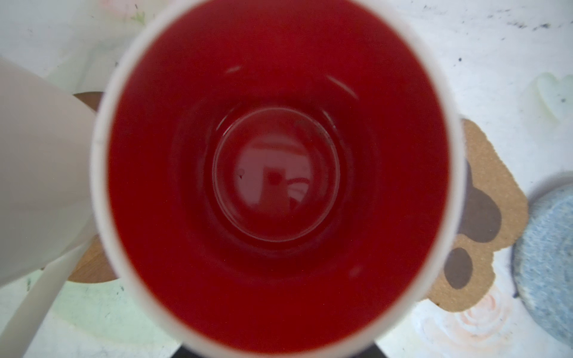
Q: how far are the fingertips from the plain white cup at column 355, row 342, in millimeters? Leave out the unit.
55
